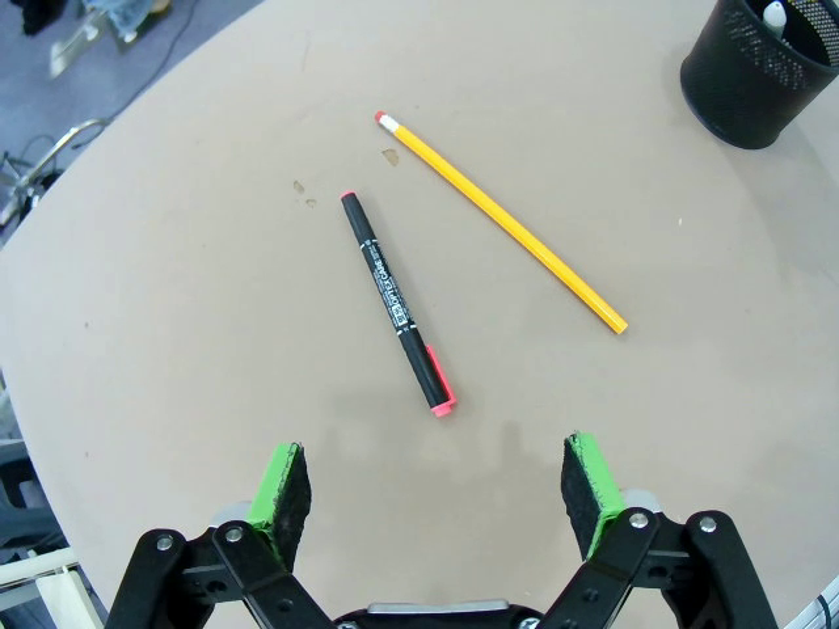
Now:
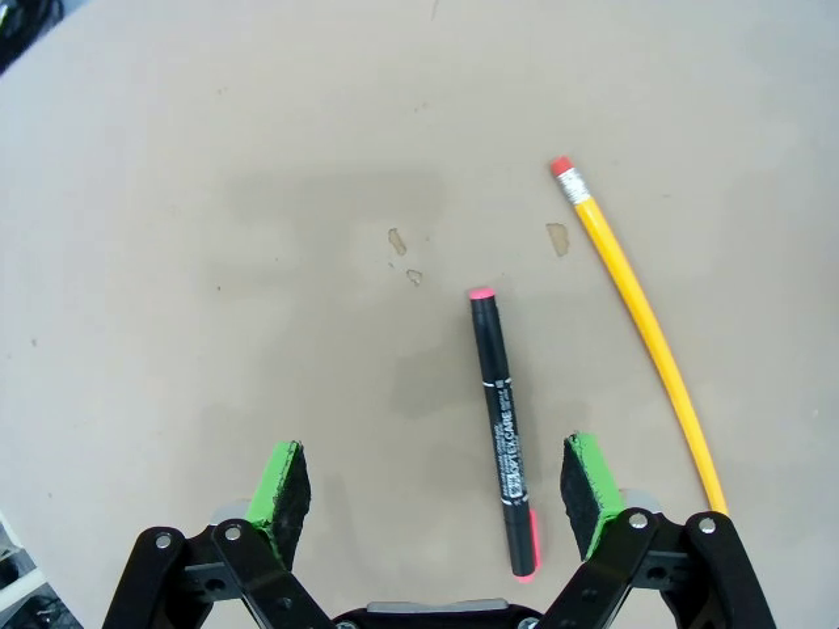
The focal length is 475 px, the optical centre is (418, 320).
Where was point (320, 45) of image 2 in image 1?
[247, 105]
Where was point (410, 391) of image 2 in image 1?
[320, 272]
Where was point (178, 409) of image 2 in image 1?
[180, 334]
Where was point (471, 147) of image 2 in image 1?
[331, 127]
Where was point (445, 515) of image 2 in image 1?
[363, 366]
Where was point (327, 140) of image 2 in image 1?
[256, 149]
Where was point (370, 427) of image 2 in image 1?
[299, 306]
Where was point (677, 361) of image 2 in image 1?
[502, 204]
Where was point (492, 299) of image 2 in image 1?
[352, 194]
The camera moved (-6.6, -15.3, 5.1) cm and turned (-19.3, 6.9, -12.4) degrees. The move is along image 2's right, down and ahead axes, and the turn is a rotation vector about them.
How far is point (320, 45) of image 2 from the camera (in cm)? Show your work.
Same point in image 1: (247, 105)
Lens distortion: too large to triangulate
Depth ≈ 15.5 cm
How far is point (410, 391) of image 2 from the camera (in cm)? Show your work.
Same point in image 1: (320, 272)
Lens distortion: small
Without the rotation = (320, 272) rotated by (19.3, -6.9, 12.4) degrees = (278, 63)
Shift in y = 63 − 391 = -328 px
Pixels from centre = 63 − 320 = -257 px
Depth = (focal length × move down − pixels from centre × move ahead) / shift = (475 × (-15.3) − (-257) × 5.1) / (-328) = (-7267.5 − (-1310.7)) / (-328) = -5956.8 / (-328) = 18.2 cm
